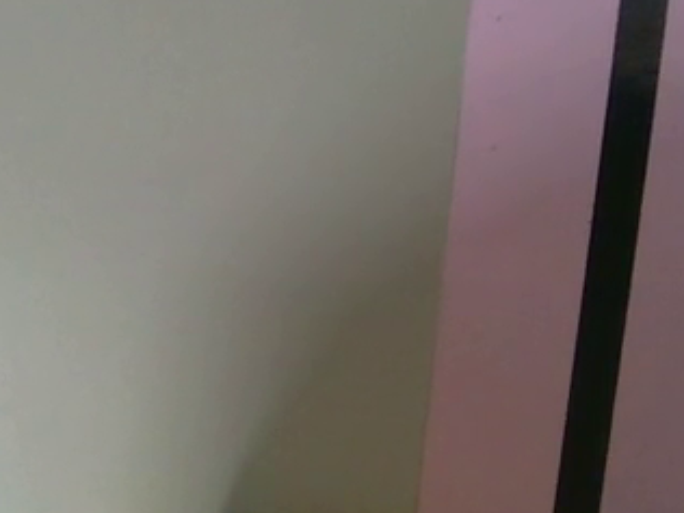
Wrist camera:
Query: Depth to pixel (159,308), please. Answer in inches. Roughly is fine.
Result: 4
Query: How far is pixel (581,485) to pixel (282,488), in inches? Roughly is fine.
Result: 1
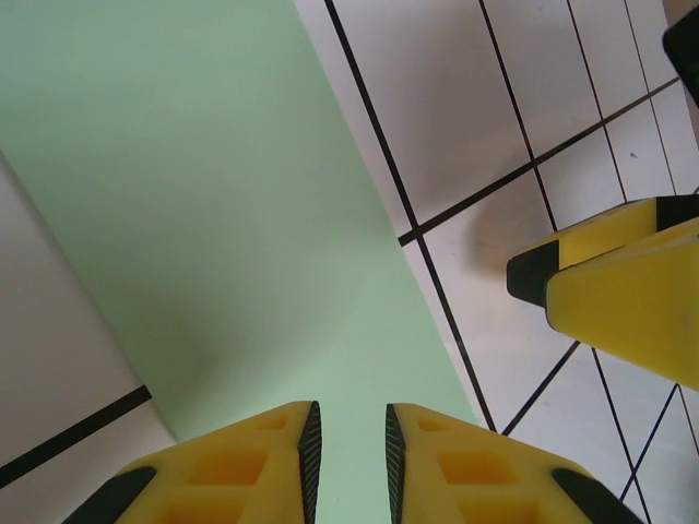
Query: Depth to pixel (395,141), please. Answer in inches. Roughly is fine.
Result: 7
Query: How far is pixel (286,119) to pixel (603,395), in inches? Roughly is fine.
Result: 9
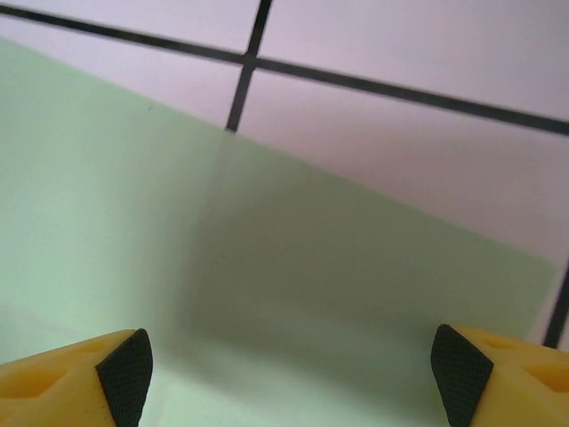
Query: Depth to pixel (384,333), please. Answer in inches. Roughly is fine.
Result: 4
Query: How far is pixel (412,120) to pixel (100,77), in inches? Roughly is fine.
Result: 4
